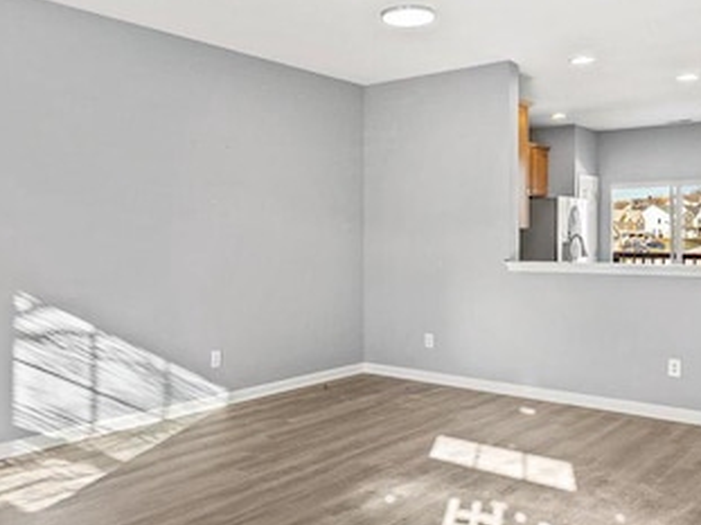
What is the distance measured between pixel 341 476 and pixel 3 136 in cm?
262

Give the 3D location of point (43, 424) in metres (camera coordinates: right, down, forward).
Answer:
(-1.81, 0.96, 4.12)

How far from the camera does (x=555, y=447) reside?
13.8ft

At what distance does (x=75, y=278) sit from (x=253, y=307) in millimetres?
1533

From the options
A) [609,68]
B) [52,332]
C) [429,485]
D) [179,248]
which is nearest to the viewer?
[429,485]

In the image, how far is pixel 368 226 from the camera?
21.4ft

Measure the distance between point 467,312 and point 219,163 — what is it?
2321 mm

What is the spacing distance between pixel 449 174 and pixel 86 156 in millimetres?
2921

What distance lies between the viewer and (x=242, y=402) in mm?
5321

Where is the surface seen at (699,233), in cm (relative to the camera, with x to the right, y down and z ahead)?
(427, -34, 893)

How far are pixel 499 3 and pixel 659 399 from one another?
9.32ft

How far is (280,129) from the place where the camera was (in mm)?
5750

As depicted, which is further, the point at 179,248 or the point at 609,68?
the point at 609,68

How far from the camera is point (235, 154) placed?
5367 millimetres

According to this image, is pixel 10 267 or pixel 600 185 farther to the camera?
pixel 600 185

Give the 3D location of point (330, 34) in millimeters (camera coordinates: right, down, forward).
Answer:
(-142, -1514, 4905)

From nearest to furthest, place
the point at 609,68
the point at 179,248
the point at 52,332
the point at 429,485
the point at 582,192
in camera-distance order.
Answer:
the point at 429,485 → the point at 52,332 → the point at 179,248 → the point at 609,68 → the point at 582,192

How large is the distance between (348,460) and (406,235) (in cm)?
275

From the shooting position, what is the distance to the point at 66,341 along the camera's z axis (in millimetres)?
4254

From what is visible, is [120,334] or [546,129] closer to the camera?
[120,334]

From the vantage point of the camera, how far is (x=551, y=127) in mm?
9240

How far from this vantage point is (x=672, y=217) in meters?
9.17

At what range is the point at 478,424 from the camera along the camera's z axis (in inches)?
185
